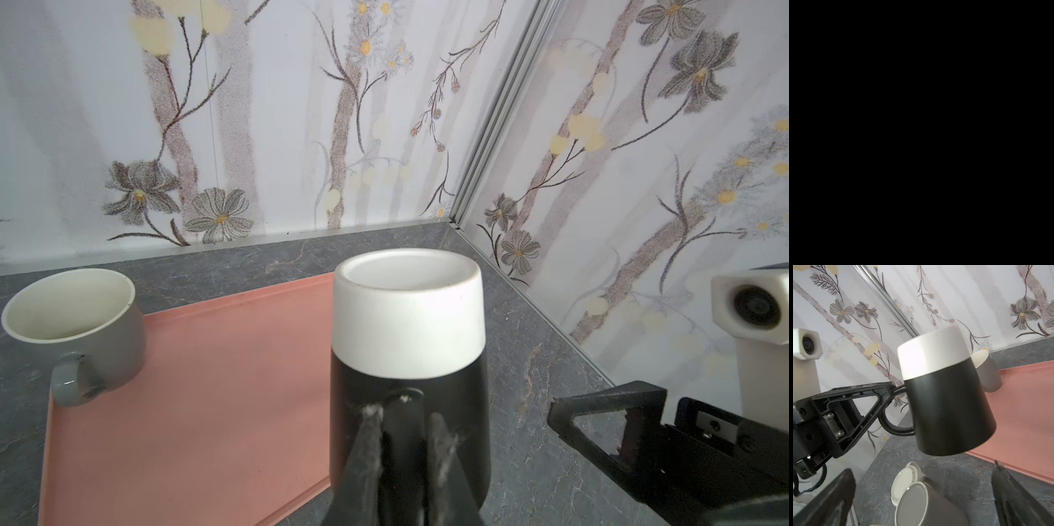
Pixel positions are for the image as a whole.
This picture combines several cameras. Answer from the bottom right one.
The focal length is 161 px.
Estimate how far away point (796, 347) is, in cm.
17.1
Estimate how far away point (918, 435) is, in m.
0.158
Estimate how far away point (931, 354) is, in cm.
13.5
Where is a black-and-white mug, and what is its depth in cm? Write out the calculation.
Location: (945, 396)
Opposite edges: (907, 341), (950, 454)
Size in the image = sqrt((950 - 907)^2 + (454 - 341)^2) = 121 px
Actual size ≈ 10.0 cm
Depth = focal length * actual size / size in the image = 161 * 10.0 / 121 = 13.3 cm
